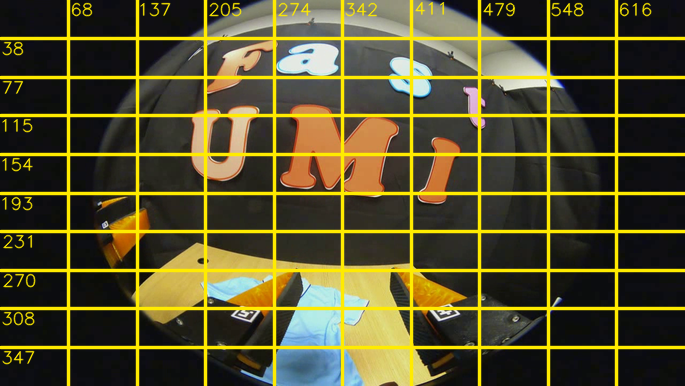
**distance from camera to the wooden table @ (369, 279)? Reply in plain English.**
The wooden table @ (369, 279) is at a depth of 609 millimetres.

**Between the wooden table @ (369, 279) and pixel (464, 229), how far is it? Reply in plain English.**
Straight-line distance, pixel (464, 229) to the wooden table @ (369, 279): 524 millimetres.

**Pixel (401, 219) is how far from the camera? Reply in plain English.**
Measured from the camera, pixel (401, 219) is 638 millimetres away.

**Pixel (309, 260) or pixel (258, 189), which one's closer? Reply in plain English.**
In the depth comparison of pixel (258, 189) and pixel (309, 260), the closer one is pixel (258, 189).

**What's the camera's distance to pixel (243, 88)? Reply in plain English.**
Judging by eye, pixel (243, 88) is 414 millimetres from the camera.

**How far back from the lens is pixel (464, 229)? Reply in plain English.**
Pixel (464, 229) appears at a camera distance of 672 millimetres.

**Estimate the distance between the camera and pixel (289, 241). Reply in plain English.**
The z-distance from the camera to pixel (289, 241) is 623 millimetres.

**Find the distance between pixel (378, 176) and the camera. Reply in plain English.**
The distance from the camera to pixel (378, 176) is 566 millimetres.

